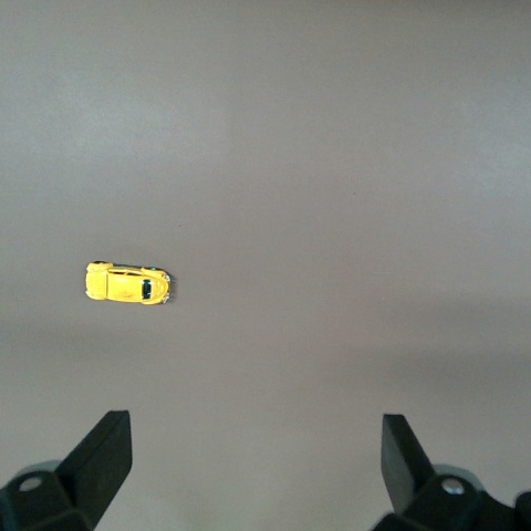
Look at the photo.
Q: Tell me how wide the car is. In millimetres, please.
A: 46
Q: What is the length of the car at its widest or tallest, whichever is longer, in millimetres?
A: 107
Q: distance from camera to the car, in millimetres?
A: 526
